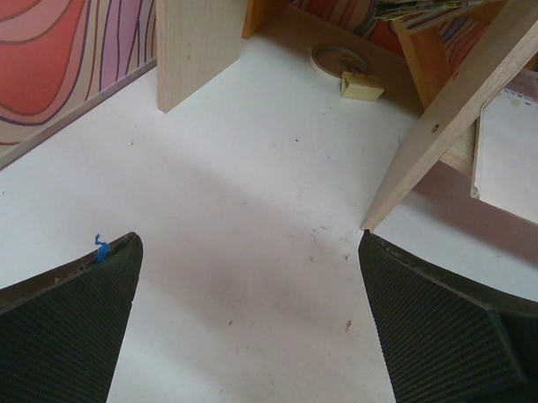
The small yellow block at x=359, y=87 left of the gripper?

No

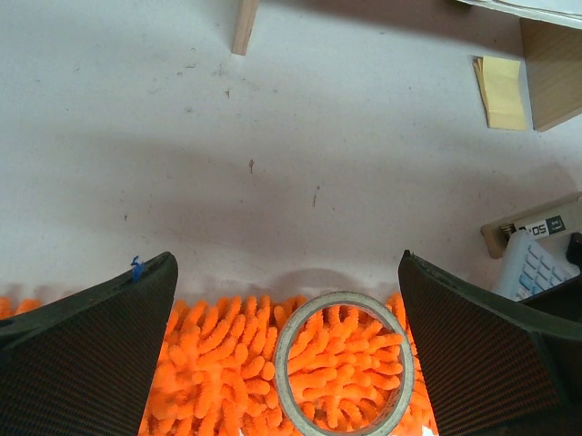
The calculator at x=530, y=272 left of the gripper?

No

